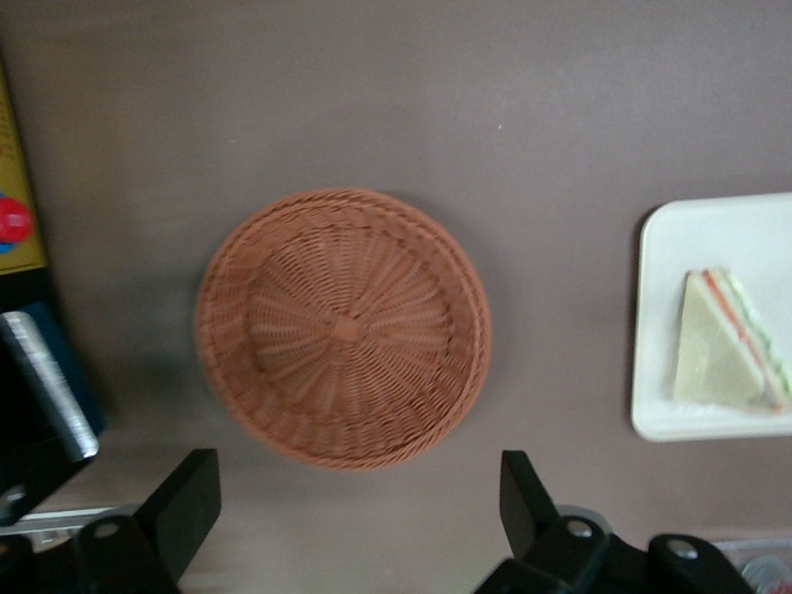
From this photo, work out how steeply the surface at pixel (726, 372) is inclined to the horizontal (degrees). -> 1°
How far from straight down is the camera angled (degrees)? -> 15°
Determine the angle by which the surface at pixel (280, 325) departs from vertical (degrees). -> 89°
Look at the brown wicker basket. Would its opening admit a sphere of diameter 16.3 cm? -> Yes
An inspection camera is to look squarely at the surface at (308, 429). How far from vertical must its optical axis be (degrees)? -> 49°
